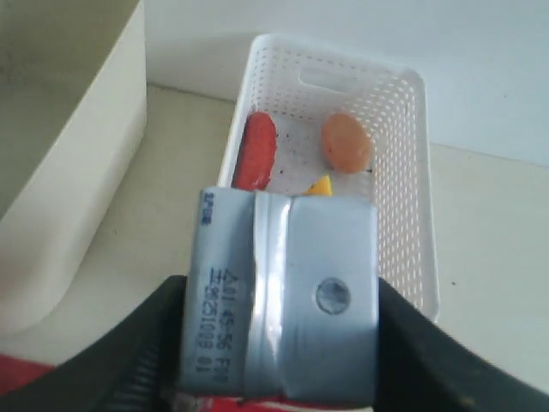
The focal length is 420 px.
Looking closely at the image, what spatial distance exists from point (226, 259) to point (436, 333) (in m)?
0.045

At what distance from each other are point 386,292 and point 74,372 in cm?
7.0

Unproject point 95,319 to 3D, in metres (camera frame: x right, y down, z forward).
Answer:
(-0.126, 0.093, 0.304)

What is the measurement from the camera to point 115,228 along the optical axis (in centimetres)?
33.8

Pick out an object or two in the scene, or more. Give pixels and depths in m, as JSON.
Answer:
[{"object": "grey-blue carton", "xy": [287, 284], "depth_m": 0.090}]

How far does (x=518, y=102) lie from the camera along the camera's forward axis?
367 millimetres

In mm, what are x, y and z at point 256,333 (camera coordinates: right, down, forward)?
(-3, 29, 86)

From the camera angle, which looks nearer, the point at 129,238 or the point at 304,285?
the point at 304,285

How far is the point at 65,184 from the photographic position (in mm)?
233

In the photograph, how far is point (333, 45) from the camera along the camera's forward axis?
0.344 m

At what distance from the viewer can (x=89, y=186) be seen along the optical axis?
0.274 m

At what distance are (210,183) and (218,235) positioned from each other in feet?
0.926

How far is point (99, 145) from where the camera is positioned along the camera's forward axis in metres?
0.265

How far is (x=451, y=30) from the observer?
315 millimetres

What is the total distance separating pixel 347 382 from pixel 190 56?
34.0 cm

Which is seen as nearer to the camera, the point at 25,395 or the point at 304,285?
the point at 25,395

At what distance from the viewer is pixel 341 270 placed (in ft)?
0.303
